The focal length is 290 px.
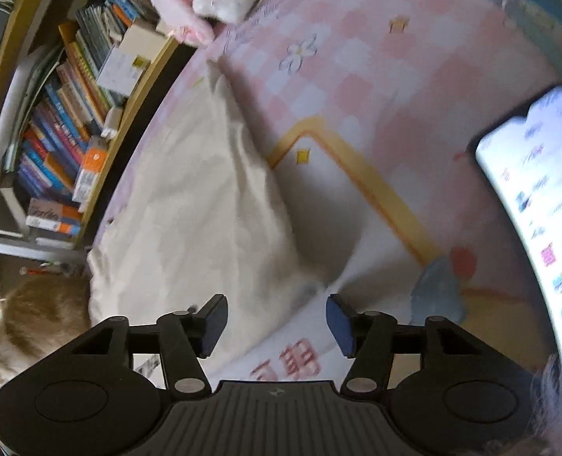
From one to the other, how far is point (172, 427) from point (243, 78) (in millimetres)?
297

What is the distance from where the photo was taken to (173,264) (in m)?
0.29

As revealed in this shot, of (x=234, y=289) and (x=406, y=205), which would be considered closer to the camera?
(x=406, y=205)

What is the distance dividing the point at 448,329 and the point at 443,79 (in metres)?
0.14

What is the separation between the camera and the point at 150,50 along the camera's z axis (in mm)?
385

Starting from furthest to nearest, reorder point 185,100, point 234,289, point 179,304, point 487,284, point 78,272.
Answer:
point 78,272 > point 185,100 > point 179,304 > point 234,289 > point 487,284

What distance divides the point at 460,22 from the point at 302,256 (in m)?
0.19

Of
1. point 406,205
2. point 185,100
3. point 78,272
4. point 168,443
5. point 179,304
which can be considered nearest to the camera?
point 168,443

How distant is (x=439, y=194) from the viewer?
132mm

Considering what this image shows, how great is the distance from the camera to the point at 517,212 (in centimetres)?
9.6

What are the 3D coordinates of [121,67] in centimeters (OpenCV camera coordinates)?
(-27.5, -28.2, 39.8)

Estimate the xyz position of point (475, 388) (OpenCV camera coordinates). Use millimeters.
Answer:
(42, 35, 46)

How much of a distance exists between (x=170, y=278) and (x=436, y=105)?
0.931ft

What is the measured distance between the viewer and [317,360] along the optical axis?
0.16 m

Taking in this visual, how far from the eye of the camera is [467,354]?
64 mm

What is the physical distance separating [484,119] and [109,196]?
661 mm

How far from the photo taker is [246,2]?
0.27m

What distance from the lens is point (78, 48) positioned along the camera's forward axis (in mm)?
349

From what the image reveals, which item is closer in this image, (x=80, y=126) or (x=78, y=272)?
(x=80, y=126)

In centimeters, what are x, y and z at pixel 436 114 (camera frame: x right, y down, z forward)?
(8.7, -6.3, 13.7)

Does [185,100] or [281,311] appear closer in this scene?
[281,311]

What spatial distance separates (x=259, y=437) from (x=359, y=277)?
12.4 centimetres

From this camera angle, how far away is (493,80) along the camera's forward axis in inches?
4.46
